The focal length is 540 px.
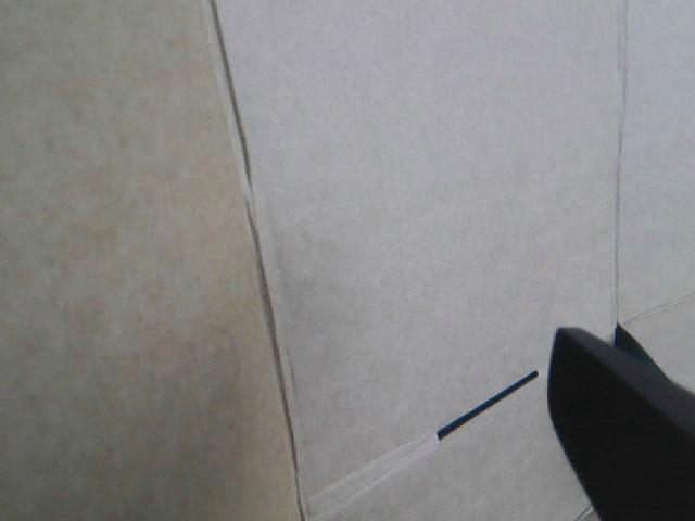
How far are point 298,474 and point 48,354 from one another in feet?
0.30

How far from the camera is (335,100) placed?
164 millimetres

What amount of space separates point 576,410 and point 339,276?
8.7 cm

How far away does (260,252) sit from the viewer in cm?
15.9

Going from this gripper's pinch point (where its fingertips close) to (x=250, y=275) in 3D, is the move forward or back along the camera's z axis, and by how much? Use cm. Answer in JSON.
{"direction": "forward", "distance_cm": 3.9}

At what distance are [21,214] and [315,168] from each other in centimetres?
7.8

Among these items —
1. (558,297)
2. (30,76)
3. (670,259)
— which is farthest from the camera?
(670,259)

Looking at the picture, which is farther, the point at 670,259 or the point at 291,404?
the point at 670,259

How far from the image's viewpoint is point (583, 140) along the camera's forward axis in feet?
0.78

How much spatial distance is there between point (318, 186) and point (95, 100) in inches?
2.60

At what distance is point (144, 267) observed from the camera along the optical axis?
0.14m

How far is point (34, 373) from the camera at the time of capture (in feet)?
0.43

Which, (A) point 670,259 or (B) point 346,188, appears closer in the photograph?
(B) point 346,188

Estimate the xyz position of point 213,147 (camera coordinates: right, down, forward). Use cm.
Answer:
(-3.5, -2.3, 14.6)

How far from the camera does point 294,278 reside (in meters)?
0.17

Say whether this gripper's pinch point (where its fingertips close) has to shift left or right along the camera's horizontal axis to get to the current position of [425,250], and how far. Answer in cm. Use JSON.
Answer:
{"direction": "right", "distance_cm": 2.9}

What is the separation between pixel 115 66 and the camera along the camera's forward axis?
0.13 meters

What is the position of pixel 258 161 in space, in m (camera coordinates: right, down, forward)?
(-0.024, -0.021, 0.154)

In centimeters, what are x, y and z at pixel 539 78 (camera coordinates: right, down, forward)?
(7.8, -6.2, 21.4)

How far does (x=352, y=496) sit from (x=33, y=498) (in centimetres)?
14.3

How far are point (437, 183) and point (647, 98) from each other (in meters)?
0.14

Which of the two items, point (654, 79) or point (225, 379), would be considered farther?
point (654, 79)

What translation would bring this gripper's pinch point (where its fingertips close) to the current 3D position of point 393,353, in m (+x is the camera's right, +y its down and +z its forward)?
(0.017, 0.013, 0.077)

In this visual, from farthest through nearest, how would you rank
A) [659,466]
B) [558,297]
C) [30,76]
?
[558,297]
[30,76]
[659,466]

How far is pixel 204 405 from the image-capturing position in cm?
15.9

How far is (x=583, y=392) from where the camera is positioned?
104 mm

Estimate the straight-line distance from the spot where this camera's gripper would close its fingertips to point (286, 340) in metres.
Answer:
0.05
